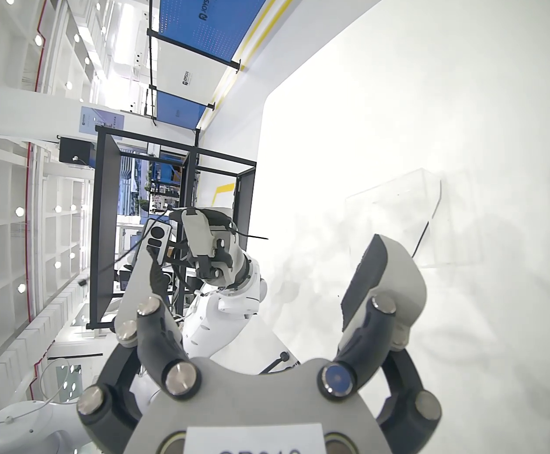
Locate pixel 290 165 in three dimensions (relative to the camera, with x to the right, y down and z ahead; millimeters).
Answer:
(32, -135, 479)

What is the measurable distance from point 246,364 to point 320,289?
1.76 m

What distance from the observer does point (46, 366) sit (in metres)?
3.06

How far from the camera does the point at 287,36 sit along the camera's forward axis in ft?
5.95

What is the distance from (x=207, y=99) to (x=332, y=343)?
3971 millimetres

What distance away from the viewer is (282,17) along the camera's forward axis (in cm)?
194.8

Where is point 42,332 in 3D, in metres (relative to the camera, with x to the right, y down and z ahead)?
(-3.721, 1.693, 3.012)

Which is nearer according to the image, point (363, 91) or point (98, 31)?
point (363, 91)

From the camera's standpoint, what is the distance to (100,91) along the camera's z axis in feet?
12.70

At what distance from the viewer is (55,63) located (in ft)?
8.70

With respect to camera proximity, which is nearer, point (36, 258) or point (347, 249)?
point (347, 249)

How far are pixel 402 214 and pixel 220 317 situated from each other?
0.32m

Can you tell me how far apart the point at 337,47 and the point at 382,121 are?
212 mm

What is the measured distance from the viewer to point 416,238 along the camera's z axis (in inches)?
9.33

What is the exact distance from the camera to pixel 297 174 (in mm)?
451

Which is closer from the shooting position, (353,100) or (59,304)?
(353,100)

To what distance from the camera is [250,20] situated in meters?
2.08

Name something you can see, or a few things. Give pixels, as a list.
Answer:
- zip tie [254,236]
- clear box [400,214]
